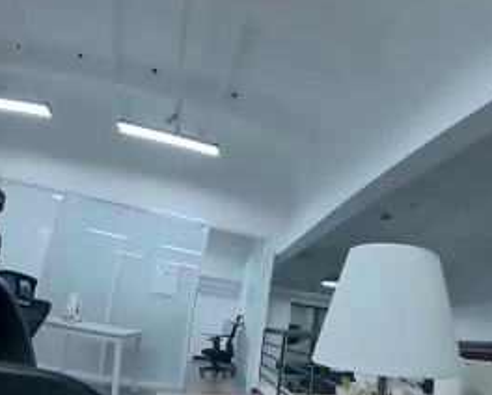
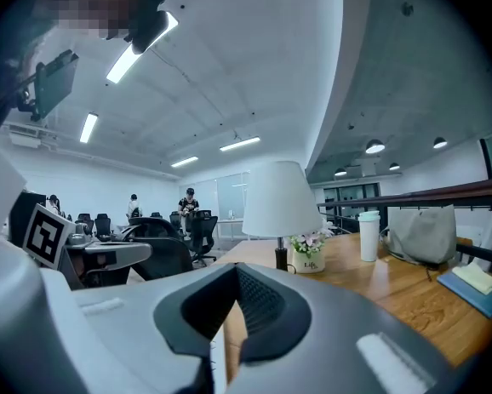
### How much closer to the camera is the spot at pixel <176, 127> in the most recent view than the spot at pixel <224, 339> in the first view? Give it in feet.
5.8 feet

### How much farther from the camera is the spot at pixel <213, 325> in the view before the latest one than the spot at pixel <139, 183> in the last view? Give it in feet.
4.2 feet

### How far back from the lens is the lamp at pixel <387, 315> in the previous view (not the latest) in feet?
Approx. 0.9 feet

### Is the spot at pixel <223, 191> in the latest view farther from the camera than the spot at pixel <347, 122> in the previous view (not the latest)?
Yes

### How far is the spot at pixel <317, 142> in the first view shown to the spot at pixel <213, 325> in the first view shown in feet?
Approx. 12.3 feet

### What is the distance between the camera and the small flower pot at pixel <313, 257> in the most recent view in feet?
Approx. 1.3 feet

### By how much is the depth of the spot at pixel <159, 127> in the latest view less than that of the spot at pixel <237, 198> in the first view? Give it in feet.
4.9 feet

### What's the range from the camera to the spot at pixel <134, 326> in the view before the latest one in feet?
Approx. 12.3 feet

